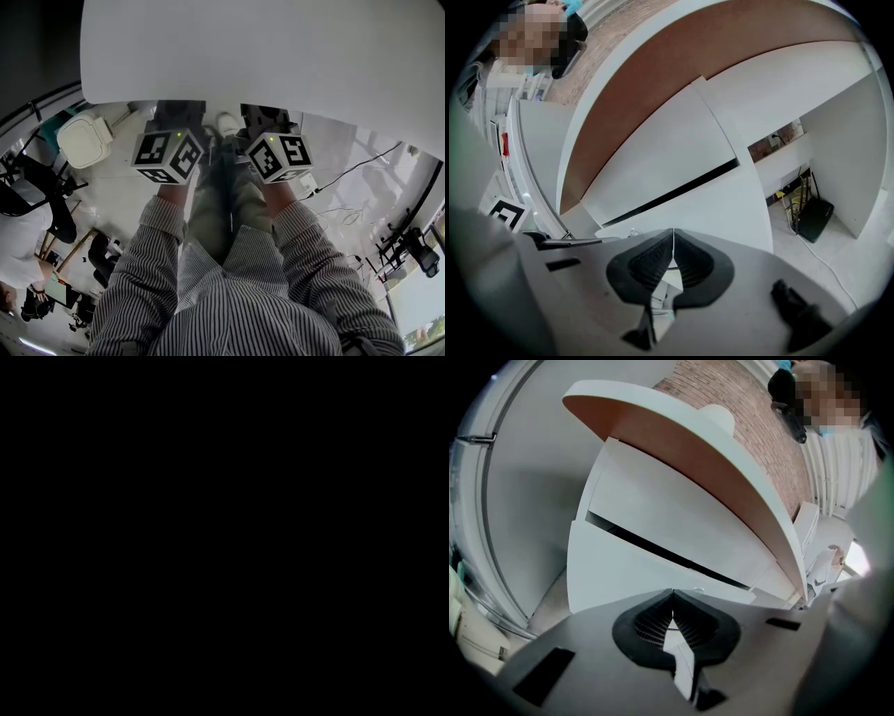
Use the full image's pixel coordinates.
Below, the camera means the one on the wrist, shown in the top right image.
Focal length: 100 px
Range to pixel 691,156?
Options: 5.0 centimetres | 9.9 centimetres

9.9 centimetres

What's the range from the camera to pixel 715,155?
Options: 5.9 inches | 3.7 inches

3.7 inches

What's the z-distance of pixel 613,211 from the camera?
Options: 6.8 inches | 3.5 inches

6.8 inches

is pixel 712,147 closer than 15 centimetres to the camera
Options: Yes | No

Yes

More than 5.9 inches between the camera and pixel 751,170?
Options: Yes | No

No

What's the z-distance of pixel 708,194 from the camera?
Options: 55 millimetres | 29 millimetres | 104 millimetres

104 millimetres

